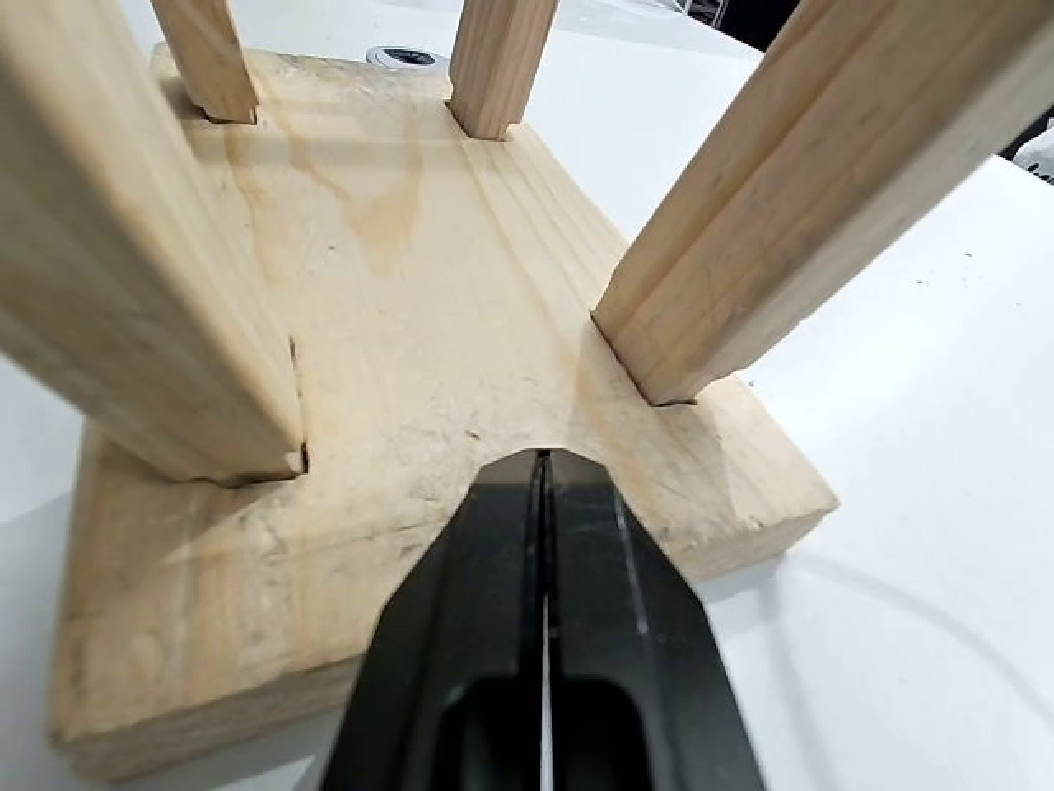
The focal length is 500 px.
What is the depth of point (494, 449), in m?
0.109
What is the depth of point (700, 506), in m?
0.111
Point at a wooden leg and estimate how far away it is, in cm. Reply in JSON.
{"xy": [876, 102], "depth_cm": 8.0}
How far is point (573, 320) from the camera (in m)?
0.144
